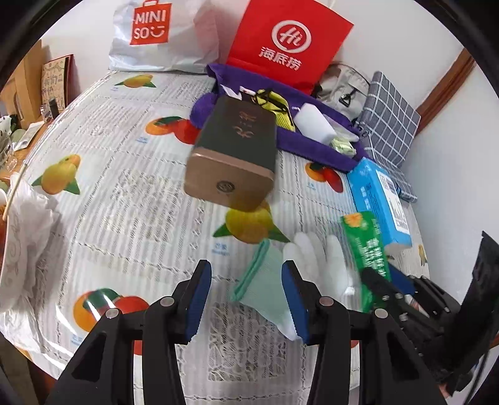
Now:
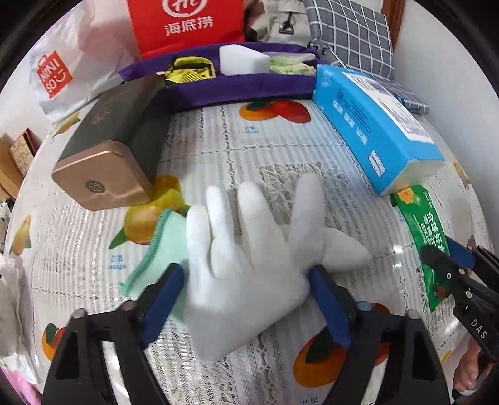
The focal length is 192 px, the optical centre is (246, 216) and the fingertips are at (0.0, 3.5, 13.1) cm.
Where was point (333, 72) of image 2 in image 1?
[371, 168]
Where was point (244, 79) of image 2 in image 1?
[318, 146]
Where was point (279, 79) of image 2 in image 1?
[337, 157]
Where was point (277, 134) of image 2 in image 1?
[325, 196]
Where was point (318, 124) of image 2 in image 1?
[346, 196]
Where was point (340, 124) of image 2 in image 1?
[359, 202]
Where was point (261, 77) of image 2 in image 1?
[329, 151]
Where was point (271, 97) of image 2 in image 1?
[325, 164]
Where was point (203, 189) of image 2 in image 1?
[284, 219]
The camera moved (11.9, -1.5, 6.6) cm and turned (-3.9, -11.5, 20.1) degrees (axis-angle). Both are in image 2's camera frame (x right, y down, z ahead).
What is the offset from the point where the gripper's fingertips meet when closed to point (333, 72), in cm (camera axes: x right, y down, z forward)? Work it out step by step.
Match in image 1: (371, 168)
Lens distortion: too large to triangulate
Estimated depth ≈ 14.9 cm
Right of the camera ≈ 9.5 cm
Down from the camera ≈ -15.7 cm
Offset = (right, down, depth) - fingertips = (9.5, -15.7, 14.9) - (0.0, 3.5, 13.1) = (9.5, -19.2, 1.8) cm
Between the fingers? no
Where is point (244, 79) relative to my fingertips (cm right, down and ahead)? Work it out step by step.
Match in image 1: (318, 146)
Lens distortion: too large to triangulate
Estimated depth ≈ 17.5 cm
Right of the camera ≈ -0.2 cm
Down from the camera ≈ -15.3 cm
Offset = (right, down, depth) - fingertips = (-0.2, -15.3, 17.5) - (0.0, 3.5, 13.1) = (-0.2, -18.8, 4.4) cm
Between the fingers? no
